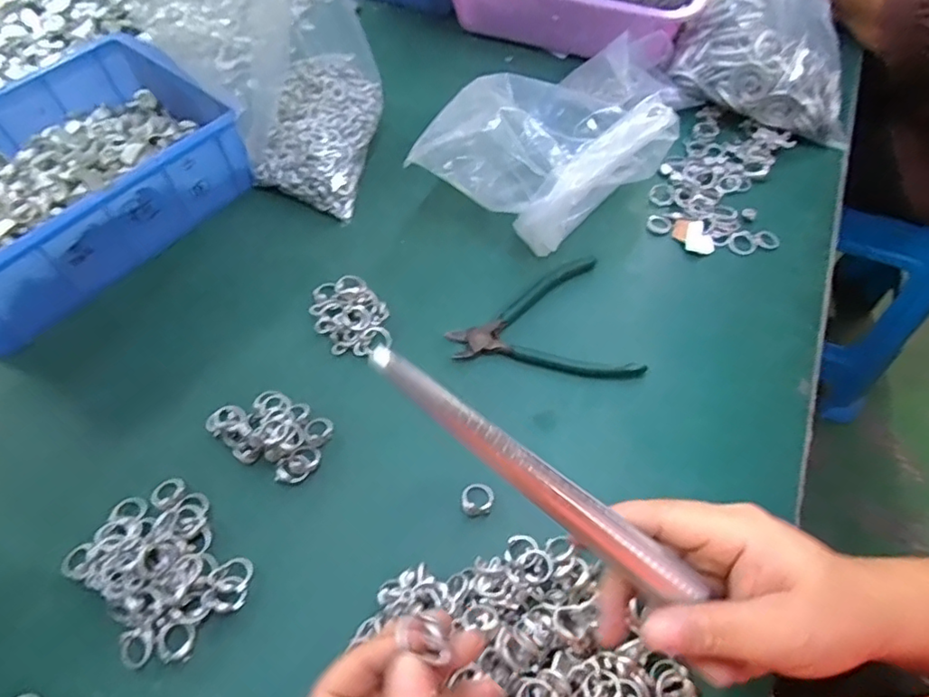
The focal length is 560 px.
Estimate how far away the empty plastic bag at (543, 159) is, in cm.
51.5
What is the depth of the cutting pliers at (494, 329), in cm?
45.4
